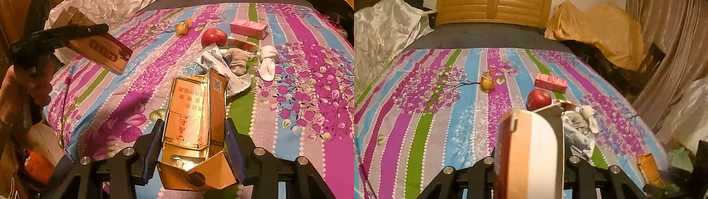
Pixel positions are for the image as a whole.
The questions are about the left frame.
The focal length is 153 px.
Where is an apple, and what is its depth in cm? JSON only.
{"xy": [214, 37], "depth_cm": 41.0}
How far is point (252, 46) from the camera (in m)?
0.377
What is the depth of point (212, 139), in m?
0.103
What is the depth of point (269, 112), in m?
0.244
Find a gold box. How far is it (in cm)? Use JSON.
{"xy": [194, 112], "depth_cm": 11.3}
